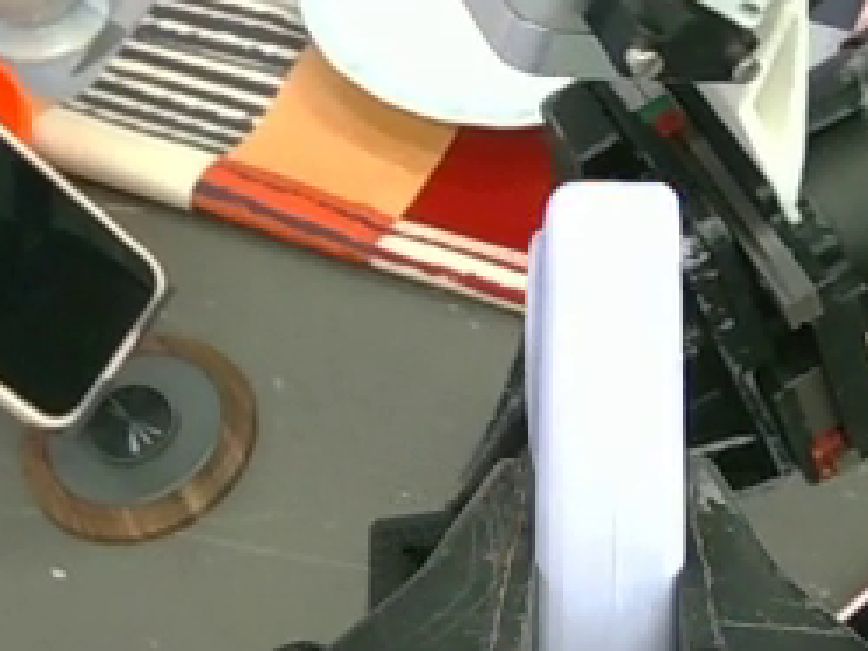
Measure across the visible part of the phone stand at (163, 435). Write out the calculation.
Actual size ≈ 9.2 cm
Edge pixels: (56, 523), (241, 373)
Size in pixels = √((241 - 56)² + (523 - 373)²) = 238 px
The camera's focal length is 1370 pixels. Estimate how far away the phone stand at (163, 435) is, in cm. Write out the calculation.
Distance from the camera = focal length × actual size / size in pixels = 1370 × 9.2 / 238 = 53.0 cm
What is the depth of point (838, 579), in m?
0.52
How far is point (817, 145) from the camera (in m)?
0.28
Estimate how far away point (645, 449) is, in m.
0.11
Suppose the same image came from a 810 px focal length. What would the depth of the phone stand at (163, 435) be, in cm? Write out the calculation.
Distance from the camera = focal length × actual size / size in pixels = 810 × 9.2 / 238 = 31.3 cm
